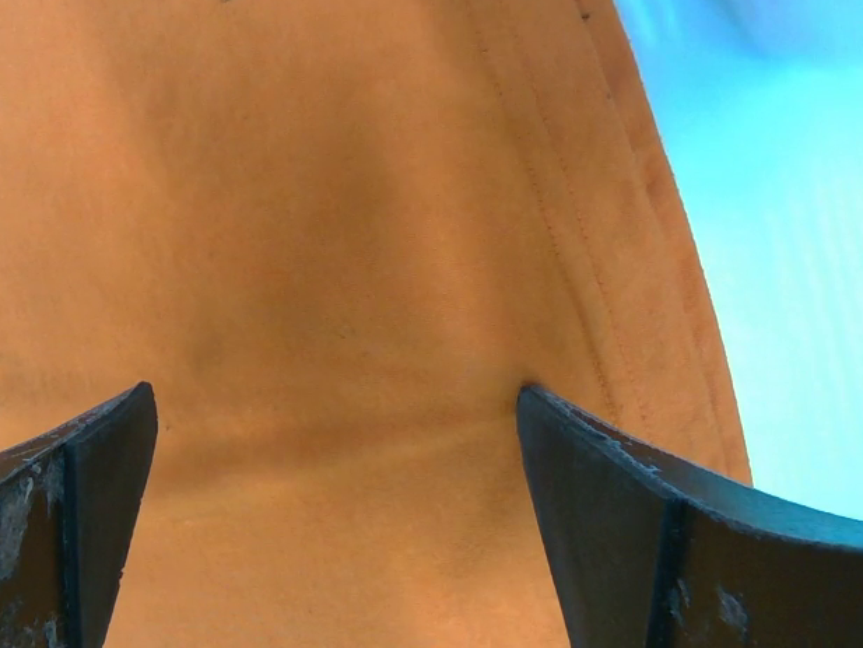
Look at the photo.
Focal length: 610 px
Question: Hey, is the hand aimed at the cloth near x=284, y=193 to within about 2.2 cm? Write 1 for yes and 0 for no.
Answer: 0

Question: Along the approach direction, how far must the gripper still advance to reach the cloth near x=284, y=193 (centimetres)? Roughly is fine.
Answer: 4 cm

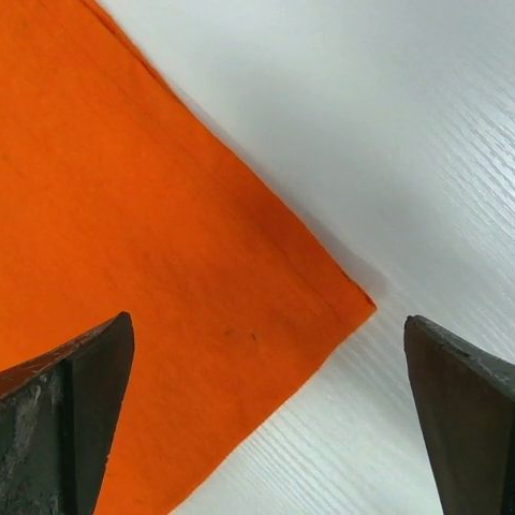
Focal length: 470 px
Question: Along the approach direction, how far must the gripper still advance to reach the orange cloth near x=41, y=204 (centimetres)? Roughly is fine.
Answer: 9 cm

